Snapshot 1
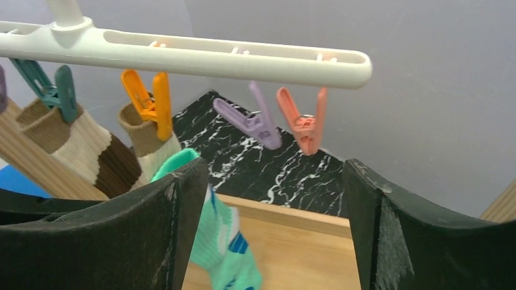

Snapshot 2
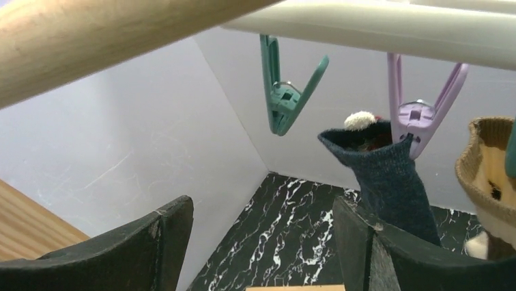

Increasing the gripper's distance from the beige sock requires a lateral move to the left.
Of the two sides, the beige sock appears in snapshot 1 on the left.
